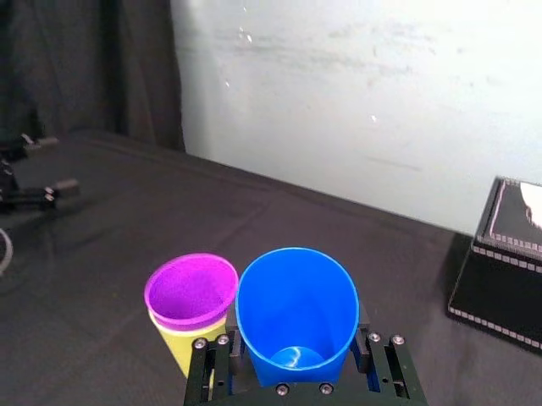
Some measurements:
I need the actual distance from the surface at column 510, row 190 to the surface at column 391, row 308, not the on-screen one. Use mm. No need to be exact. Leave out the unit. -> 163
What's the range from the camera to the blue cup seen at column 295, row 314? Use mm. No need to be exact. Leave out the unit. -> 193
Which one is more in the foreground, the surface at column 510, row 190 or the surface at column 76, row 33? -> surface at column 510, row 190
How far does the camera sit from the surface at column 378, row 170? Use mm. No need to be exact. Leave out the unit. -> 727
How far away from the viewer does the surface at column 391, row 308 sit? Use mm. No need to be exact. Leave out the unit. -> 326
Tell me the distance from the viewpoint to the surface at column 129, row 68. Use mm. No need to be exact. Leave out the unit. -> 818
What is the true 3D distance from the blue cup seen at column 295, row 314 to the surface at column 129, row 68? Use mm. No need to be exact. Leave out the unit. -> 834
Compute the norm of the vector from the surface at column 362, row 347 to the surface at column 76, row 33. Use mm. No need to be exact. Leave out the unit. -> 855
